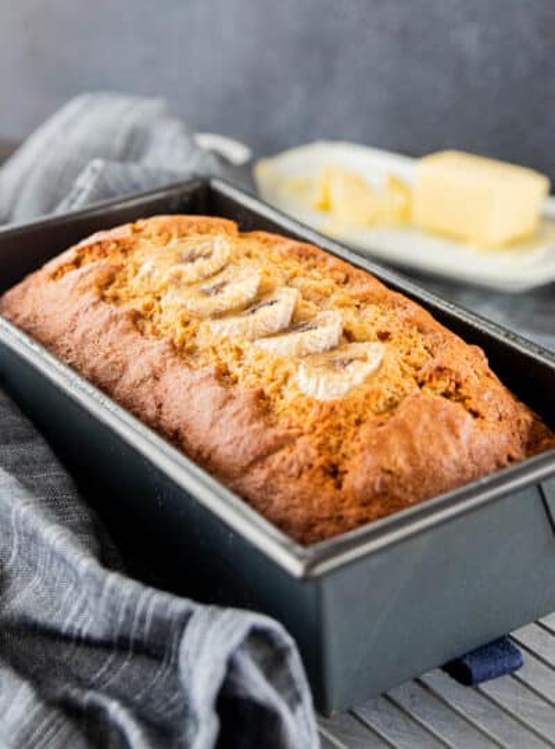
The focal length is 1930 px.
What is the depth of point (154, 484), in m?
0.706
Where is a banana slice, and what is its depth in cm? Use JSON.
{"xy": [260, 316], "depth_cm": 75.9}
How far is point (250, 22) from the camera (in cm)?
140.5
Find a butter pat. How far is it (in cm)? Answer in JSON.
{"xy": [477, 199], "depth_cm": 115.2}
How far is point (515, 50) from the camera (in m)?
1.234
